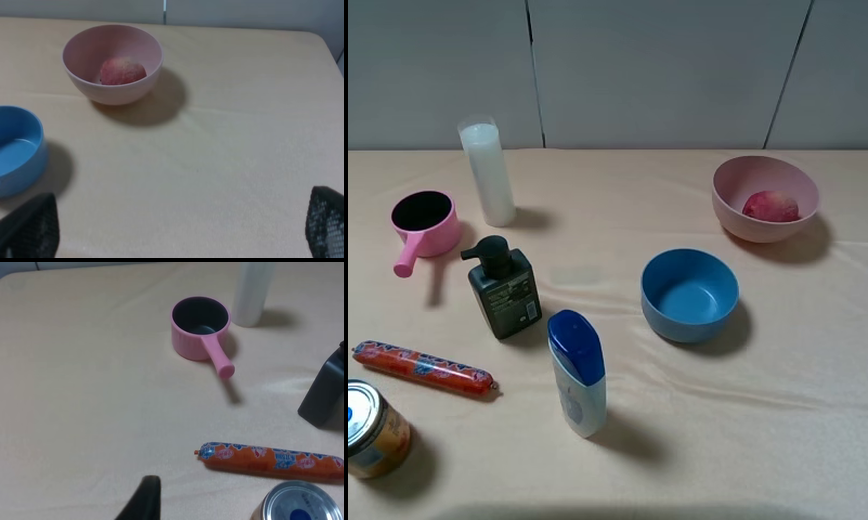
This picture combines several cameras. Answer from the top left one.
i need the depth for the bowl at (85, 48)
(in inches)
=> 20.8 in
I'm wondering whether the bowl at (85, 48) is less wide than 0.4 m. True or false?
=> true
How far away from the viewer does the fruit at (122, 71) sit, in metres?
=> 0.477 m
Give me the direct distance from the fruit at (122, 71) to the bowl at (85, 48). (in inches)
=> 3.8 in
